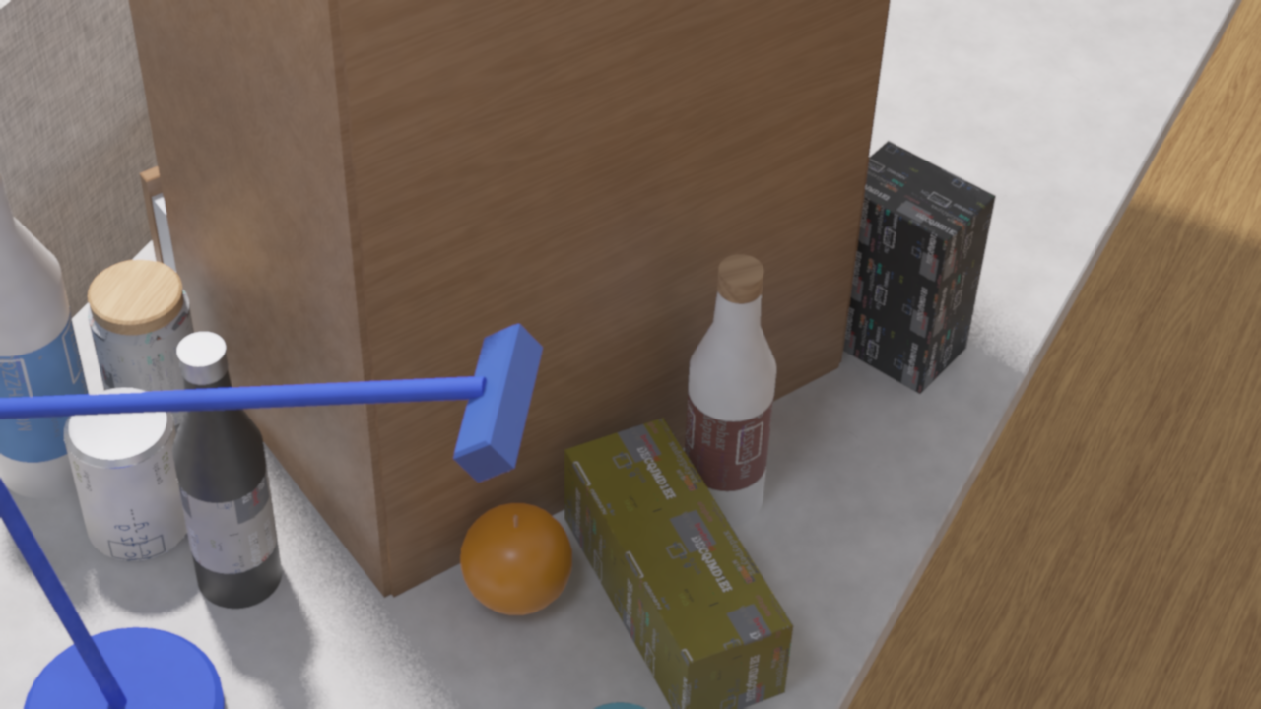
Prompt: Range to the jar at (139, 326)?
Response: 1.55 m

Prompt: Distance from camera to the can at (127, 482): does it exceed 1.2 m? Yes or no?
Response: yes

Prompt: What's the camera depth reading for the box at (676, 570)?
Response: 1.45 m

Prompt: What's the distance to the bottle at (225, 487) from the camera position?
Response: 1.43 m

Prompt: Say the depth of point (548, 2).
Response: 1.25 m

Prompt: I need the depth offset of point (1123, 572) relative to point (696, 617), please.
Response: 0.93 m

